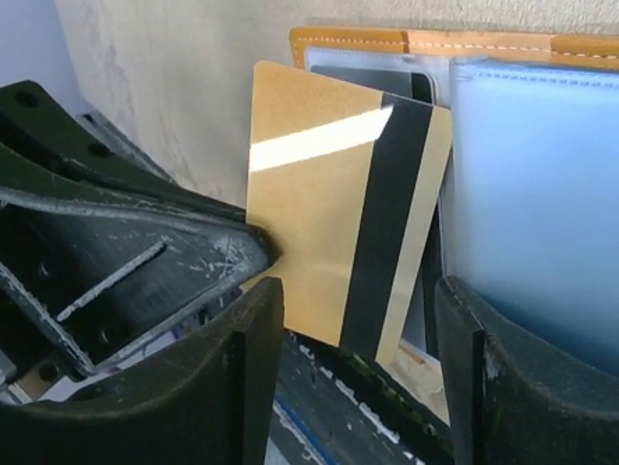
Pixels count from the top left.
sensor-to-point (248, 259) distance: 6.5 inches
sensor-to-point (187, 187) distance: 14.8 inches
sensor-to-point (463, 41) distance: 4.7 inches
